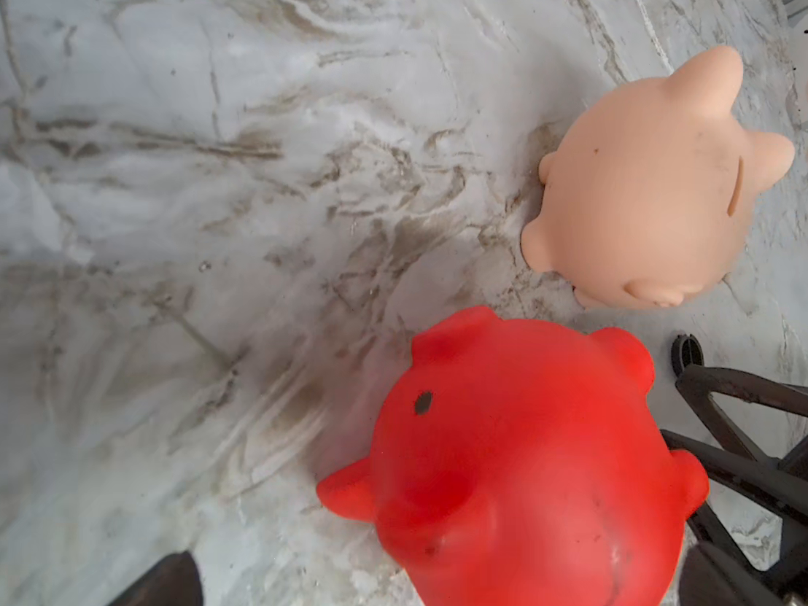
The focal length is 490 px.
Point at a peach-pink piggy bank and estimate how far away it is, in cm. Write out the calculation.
Location: (658, 173)
Endpoints: (598, 101), (709, 286)
Size in pixels = sqrt((709 - 598)^2 + (286 - 101)^2) = 216 px
Real size ≈ 10.3 cm
Distance = focal length * real size / size in pixels = 490 * 10.3 / 216 = 23.4 cm
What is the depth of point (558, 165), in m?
0.27
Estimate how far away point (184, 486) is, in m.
0.17
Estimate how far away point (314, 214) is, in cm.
20.7
